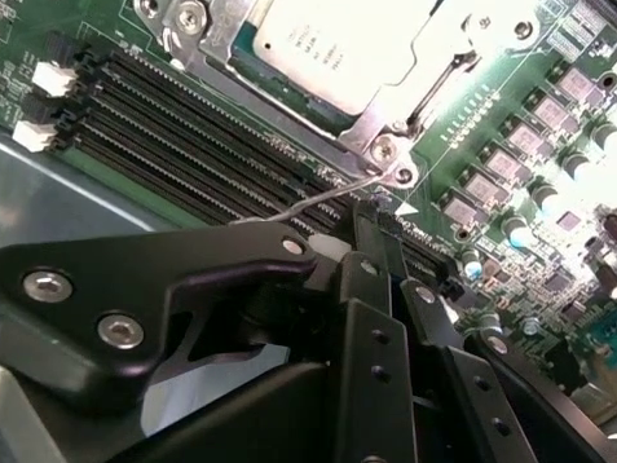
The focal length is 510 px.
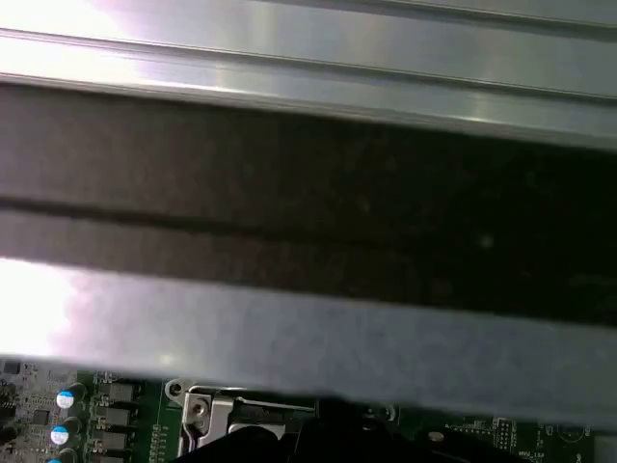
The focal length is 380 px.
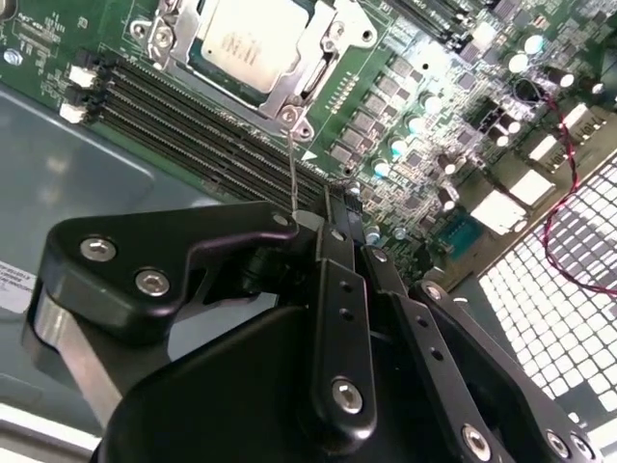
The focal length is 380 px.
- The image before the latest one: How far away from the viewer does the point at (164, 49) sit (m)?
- 0.199 meters
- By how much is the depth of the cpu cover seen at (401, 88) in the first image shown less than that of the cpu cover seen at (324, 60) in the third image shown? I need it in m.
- 0.027 meters
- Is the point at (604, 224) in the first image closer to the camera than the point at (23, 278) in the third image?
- No
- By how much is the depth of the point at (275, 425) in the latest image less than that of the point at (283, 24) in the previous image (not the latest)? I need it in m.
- 0.134 meters
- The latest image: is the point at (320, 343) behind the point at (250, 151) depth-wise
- No
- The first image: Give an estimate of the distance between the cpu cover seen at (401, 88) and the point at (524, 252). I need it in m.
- 0.079 meters
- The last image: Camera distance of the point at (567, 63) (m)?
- 0.181 meters
